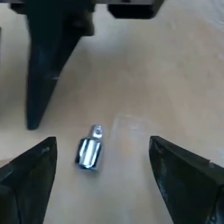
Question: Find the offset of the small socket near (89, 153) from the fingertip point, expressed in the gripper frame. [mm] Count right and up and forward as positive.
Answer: [-8, -10, +8]

